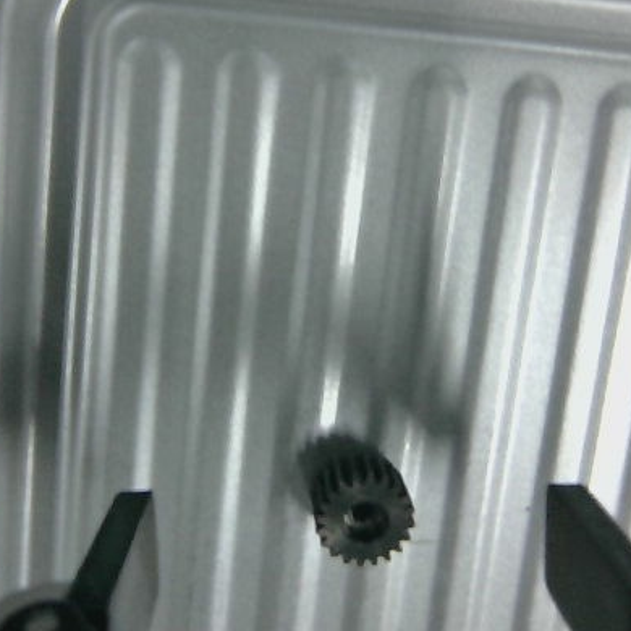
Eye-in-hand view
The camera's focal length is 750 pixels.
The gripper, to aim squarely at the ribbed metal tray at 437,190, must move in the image up.
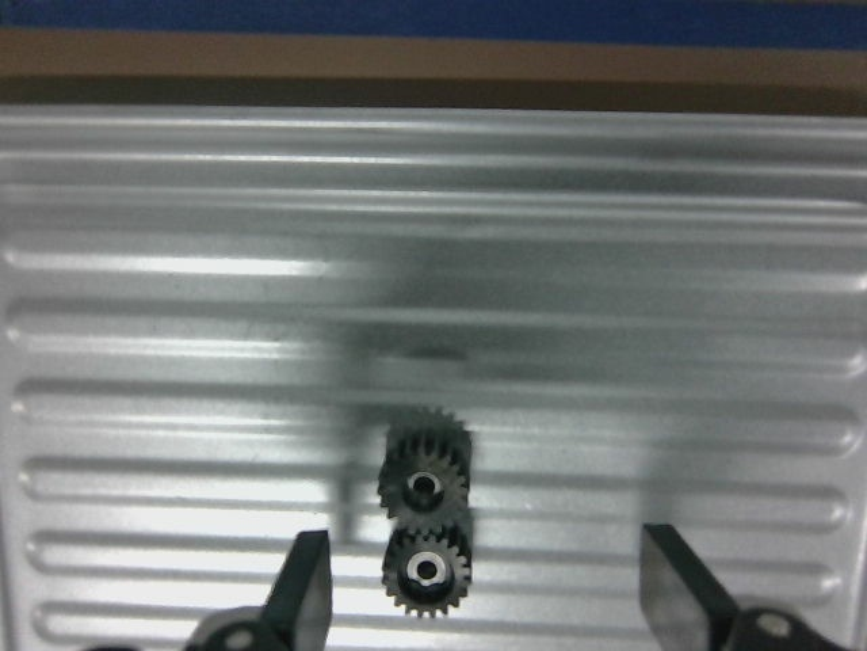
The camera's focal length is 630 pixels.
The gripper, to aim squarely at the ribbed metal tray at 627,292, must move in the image up.
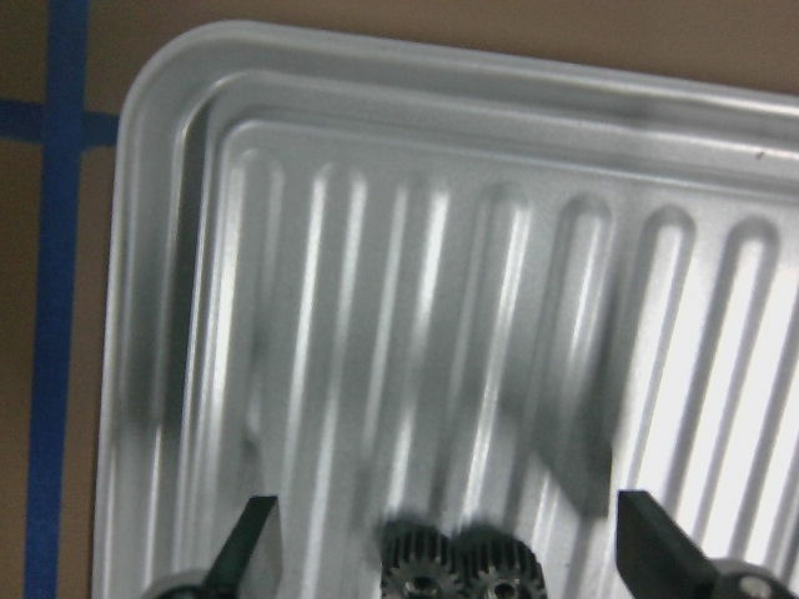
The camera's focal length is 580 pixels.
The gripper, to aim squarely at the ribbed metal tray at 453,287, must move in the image up.
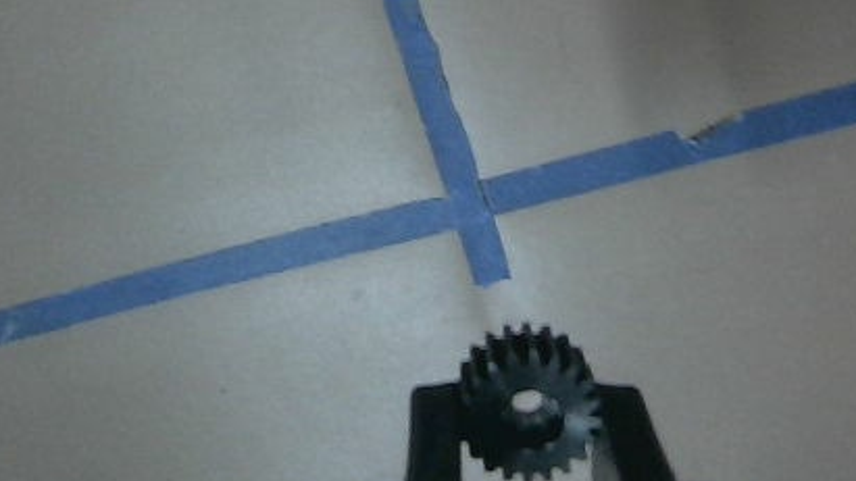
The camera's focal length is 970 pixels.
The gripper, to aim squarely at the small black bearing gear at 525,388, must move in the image up.
